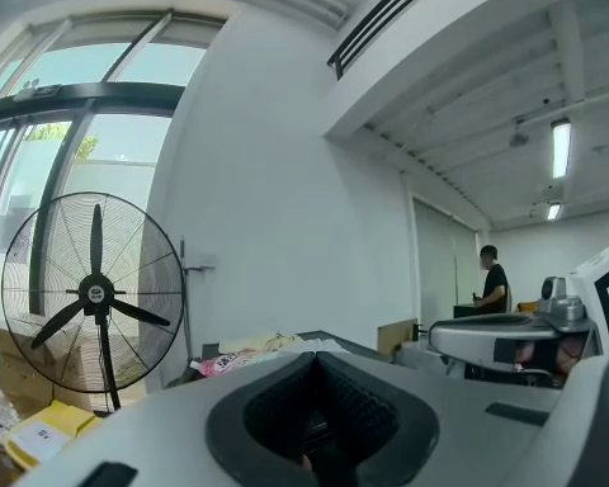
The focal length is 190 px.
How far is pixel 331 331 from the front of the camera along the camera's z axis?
1278mm

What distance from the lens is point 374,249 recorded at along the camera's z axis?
5.411 feet

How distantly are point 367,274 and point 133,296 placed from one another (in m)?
1.566

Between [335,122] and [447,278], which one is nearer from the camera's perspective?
[335,122]

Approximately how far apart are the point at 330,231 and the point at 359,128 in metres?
1.175

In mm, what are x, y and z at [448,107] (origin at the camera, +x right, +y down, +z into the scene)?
(1311, -1303, 1337)

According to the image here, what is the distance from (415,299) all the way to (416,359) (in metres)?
0.672

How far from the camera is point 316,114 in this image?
62.63 inches

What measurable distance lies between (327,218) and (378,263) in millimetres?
642

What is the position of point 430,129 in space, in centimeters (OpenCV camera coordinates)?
(131.2, -123.1, 167.0)

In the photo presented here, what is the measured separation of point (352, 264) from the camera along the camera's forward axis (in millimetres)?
1479

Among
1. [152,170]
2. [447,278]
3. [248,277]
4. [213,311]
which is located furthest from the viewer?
[447,278]

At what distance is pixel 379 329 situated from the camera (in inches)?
59.57

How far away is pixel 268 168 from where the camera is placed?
4.170ft

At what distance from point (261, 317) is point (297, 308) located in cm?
23.9

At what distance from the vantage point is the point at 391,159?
78.54 inches

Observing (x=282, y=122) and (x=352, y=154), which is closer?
(x=282, y=122)

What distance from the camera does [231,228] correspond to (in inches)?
42.90

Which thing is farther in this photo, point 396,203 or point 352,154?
point 396,203

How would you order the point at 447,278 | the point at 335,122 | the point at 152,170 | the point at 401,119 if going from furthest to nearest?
the point at 447,278 → the point at 401,119 → the point at 335,122 → the point at 152,170

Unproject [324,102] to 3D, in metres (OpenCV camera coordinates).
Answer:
(0.180, -1.365, 1.637)

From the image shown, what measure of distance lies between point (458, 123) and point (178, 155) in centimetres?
246.2

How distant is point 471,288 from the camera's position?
3.266 m
